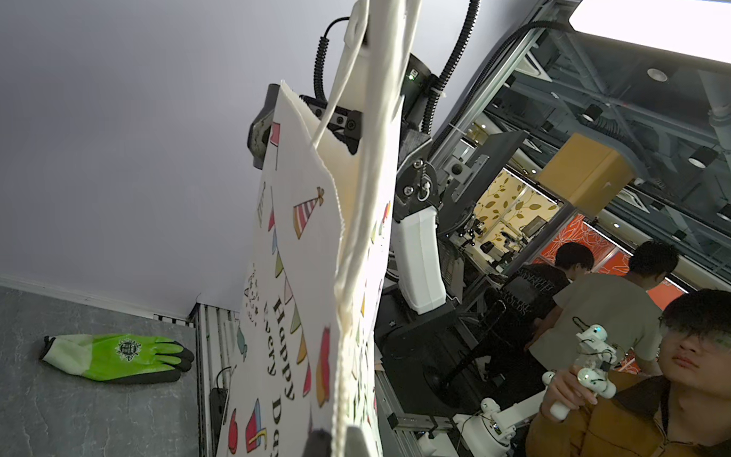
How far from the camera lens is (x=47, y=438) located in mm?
429

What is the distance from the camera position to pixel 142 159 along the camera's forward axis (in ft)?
1.883

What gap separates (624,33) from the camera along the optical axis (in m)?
0.599

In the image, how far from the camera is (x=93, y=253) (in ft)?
1.996

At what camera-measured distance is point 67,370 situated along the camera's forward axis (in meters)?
0.500

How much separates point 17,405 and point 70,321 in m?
0.162

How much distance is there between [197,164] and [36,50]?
9.99 inches

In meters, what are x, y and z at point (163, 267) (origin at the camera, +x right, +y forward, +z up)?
(-0.413, 0.686, -0.075)

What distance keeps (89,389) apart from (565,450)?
3.511 ft

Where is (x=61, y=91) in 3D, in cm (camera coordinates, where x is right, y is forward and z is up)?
(-44.5, 48.3, 18.8)

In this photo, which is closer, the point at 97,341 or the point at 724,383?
the point at 97,341

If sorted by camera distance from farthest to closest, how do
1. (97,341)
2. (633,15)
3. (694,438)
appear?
(694,438) > (633,15) > (97,341)

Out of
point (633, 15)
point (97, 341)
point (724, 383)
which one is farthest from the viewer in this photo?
point (724, 383)

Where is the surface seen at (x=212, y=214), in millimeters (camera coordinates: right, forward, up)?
(-304, 678, 26)

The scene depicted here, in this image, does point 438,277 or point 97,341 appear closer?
point 438,277

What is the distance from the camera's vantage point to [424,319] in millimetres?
527

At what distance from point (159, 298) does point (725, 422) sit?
119.0 cm

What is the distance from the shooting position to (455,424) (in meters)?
1.072

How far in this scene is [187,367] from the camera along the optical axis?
0.640 m

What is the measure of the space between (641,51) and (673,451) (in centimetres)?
78.7

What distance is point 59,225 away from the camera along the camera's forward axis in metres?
0.560

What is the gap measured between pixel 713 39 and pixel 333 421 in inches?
26.82

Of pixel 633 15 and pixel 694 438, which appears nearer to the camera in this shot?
pixel 633 15
